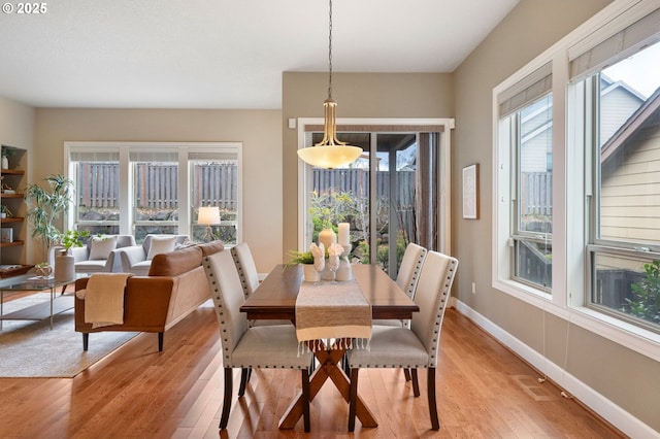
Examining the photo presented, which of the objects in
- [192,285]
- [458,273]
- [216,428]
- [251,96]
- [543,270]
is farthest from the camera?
[251,96]

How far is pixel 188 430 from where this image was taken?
204cm

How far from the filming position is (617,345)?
208cm

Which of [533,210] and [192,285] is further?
[192,285]

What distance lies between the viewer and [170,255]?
11.1 feet

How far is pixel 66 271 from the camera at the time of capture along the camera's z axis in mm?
4066

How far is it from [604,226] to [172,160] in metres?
6.24

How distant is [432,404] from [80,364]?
2.65m

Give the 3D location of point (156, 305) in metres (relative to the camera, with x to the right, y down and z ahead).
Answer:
(-1.48, 0.73, 3.20)

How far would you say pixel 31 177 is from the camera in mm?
6527

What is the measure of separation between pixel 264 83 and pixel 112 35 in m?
1.93

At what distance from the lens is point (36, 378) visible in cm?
269

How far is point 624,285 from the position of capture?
2.19m

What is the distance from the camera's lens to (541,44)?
9.28 feet

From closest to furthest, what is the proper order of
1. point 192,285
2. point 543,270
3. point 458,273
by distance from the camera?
point 543,270 → point 192,285 → point 458,273

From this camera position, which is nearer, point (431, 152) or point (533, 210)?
point (533, 210)

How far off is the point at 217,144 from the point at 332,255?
491 centimetres

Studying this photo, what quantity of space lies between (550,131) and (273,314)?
2470 millimetres

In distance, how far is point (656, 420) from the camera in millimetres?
1832

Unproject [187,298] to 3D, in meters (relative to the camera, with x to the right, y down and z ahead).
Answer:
(-1.39, 0.77, 3.65)

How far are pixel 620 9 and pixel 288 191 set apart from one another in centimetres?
345

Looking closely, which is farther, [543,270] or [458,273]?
[458,273]

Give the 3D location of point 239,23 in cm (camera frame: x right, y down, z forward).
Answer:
(-85, -185, 354)
